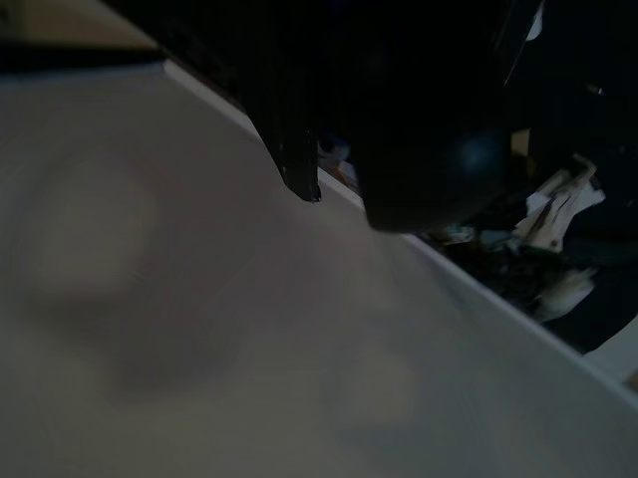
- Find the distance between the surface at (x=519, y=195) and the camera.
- About 63.2 cm.
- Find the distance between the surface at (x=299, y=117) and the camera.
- About 8.1 cm.
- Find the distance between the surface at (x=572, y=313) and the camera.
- About 83.2 cm.
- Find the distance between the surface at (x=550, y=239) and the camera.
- About 70.9 cm.
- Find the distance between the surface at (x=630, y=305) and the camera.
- About 84.0 cm.
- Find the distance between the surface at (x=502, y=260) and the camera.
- About 72.8 cm.
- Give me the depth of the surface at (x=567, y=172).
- About 70.8 cm.
